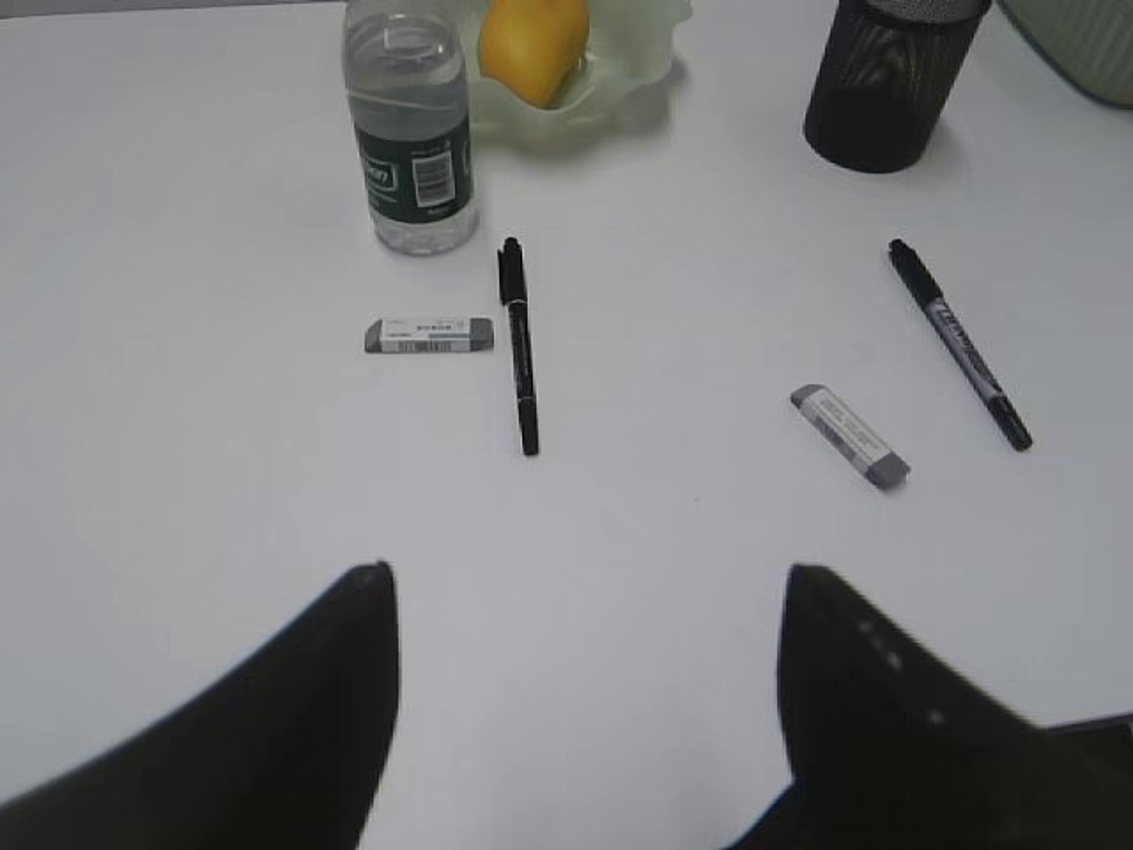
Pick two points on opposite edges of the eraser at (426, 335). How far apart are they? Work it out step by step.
Actual size ~ 6.5 cm
Opposite edges: (365, 335), (493, 335)
Apparent size = 493 - 365 = 128 px
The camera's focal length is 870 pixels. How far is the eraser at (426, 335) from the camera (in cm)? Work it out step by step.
Depth = focal length * actual size / apparent size = 870 * 6.5 / 128 = 44.2 cm
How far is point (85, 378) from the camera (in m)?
0.432
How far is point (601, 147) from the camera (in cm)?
55.5
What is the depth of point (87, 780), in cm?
7.0
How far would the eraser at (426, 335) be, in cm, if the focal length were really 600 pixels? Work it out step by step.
Depth = focal length * actual size / apparent size = 600 * 6.5 / 128 = 30.5 cm
